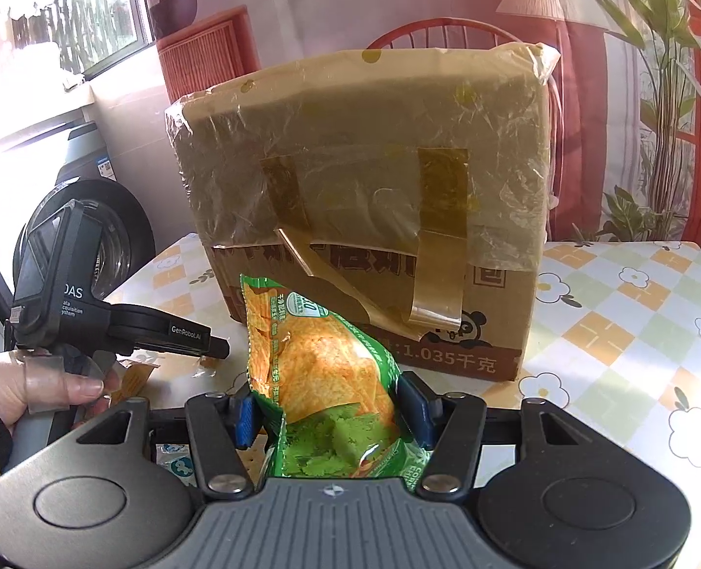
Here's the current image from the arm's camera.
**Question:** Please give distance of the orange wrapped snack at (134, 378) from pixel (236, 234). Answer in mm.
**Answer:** It comes to 172 mm.

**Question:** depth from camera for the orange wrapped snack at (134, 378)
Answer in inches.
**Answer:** About 11.6 in from the camera.

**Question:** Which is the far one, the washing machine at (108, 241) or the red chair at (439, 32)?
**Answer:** The farther one is the washing machine.

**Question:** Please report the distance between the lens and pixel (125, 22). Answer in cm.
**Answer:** Close to 90.3 cm.

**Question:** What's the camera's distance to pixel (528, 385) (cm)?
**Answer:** Maybe 24.5 cm.

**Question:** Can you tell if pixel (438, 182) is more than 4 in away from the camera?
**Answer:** yes

